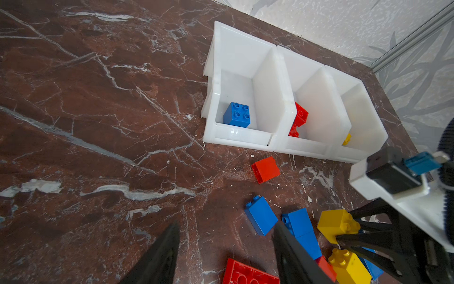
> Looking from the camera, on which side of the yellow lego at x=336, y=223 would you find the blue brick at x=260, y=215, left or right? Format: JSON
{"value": "left"}
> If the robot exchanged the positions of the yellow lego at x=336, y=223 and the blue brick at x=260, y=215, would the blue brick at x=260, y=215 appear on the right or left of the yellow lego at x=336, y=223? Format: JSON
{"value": "right"}
